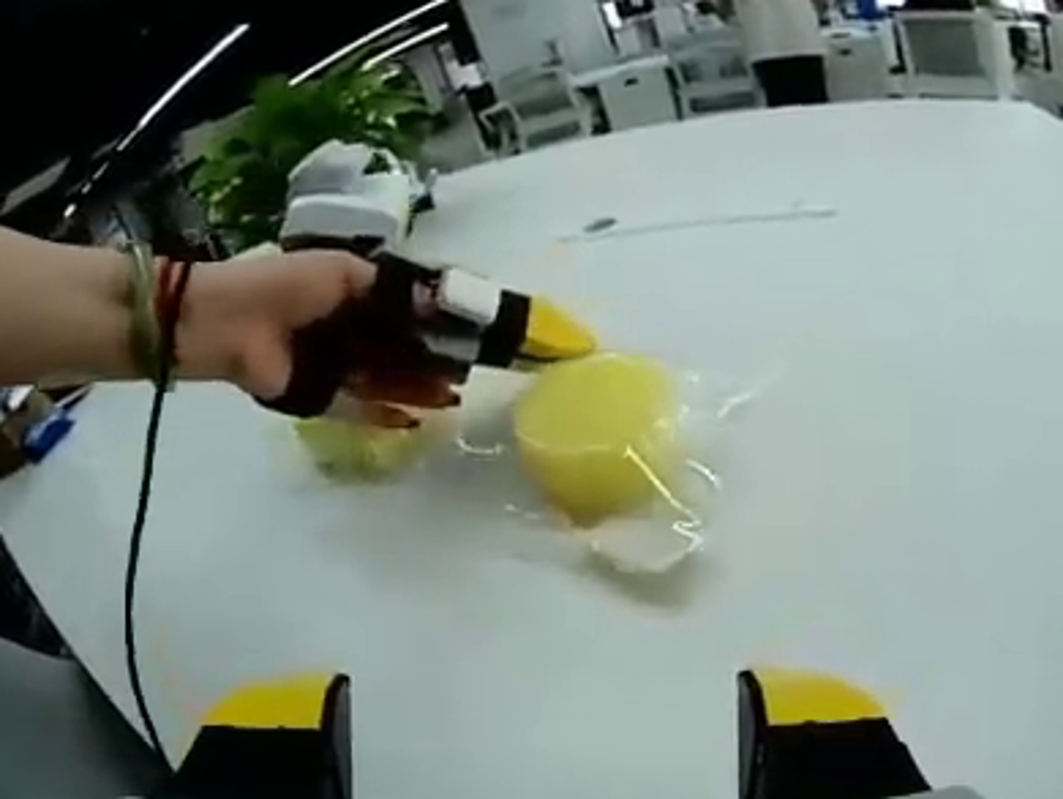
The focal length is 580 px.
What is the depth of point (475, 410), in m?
0.377
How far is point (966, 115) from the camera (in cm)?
61.6
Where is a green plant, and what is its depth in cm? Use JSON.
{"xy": [372, 107], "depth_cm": 72.7}
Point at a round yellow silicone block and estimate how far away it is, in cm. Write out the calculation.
Position in the image: (598, 421)
Edge pixels: (522, 453), (675, 422)
Span in pixels = sqrt((675 - 522)**2 + (453 - 422)**2) = 156 px
Actual span ~ 7.2 cm
Depth = focal length * actual span / span in pixels = 580 * 7.2 / 156 = 26.8 cm
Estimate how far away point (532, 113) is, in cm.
312.3
